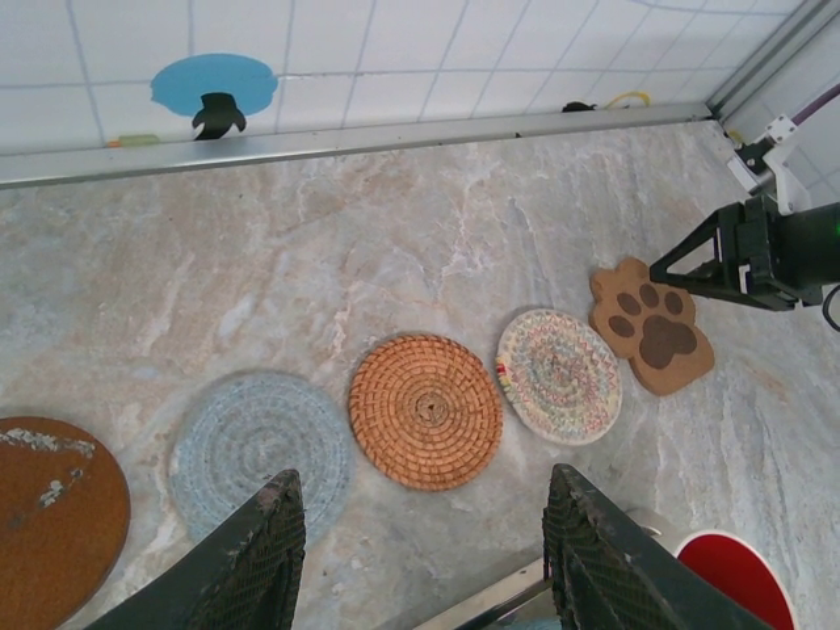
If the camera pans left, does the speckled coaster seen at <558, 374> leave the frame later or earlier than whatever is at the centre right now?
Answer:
Earlier
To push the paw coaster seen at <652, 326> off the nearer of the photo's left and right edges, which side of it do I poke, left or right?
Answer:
Left
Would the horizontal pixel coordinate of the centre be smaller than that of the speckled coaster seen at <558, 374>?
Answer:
Yes
